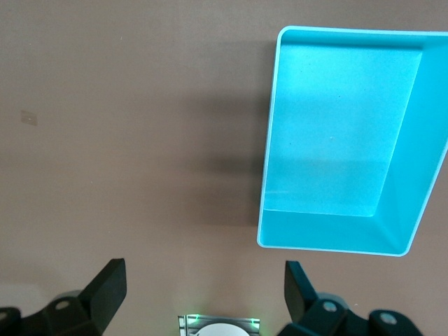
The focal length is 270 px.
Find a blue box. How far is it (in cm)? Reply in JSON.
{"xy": [358, 129], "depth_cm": 45.9}
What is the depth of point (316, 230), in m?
0.482
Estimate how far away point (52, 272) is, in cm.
62.2
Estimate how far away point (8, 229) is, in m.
0.581
